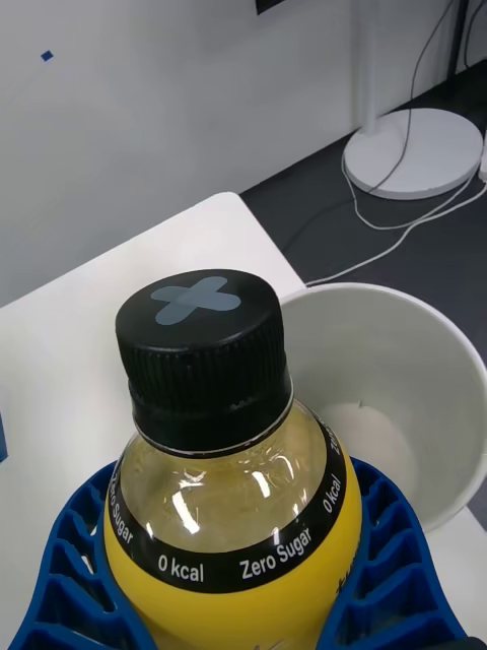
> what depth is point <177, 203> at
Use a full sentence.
The distance from the camera to point <177, 203> is 179.7 cm.
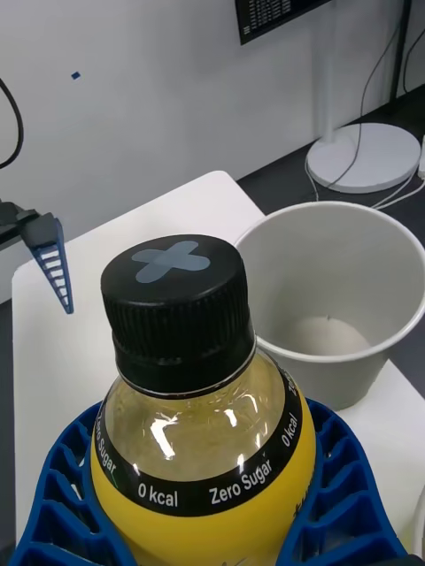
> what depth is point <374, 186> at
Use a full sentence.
The distance from the camera to point <374, 186> is 170.6 cm.
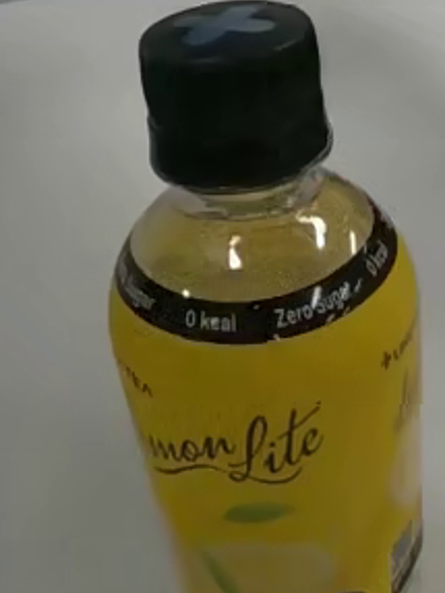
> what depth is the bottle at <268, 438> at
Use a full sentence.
The distance from the camera to the bottle at <268, 438> is 14.6 cm.
